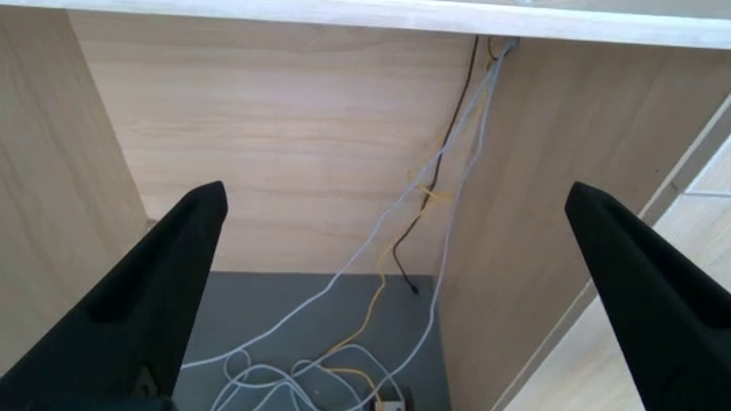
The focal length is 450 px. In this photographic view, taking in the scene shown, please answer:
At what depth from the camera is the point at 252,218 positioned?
1117 mm

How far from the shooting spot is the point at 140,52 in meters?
0.82

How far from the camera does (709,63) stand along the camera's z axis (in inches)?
14.57

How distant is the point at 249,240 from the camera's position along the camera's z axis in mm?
1173

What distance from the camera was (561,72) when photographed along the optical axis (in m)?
0.61

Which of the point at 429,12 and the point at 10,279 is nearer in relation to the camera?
the point at 429,12

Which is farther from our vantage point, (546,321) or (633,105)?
(546,321)

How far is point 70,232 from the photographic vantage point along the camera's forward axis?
77.2 centimetres

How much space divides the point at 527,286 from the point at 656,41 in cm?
47.4

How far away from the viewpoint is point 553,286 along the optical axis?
608mm

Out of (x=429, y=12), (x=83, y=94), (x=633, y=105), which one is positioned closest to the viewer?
(x=429, y=12)

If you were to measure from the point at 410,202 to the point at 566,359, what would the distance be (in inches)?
20.86

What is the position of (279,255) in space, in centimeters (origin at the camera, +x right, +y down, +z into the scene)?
(-22.5, 13.5, 122.1)

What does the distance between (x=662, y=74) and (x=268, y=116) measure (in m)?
0.67

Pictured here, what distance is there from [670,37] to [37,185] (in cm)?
78.6

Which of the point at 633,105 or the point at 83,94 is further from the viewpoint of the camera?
the point at 83,94

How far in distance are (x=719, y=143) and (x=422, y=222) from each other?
78.1 cm

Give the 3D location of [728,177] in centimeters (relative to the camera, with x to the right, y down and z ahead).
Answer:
(28.4, -2.2, 36.1)

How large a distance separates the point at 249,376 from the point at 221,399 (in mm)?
77

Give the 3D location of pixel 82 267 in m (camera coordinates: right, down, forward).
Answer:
(-0.494, 0.110, 0.809)

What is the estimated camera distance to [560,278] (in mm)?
592

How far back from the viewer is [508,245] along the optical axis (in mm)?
763

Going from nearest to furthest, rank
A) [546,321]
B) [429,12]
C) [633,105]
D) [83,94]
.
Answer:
[429,12], [633,105], [546,321], [83,94]
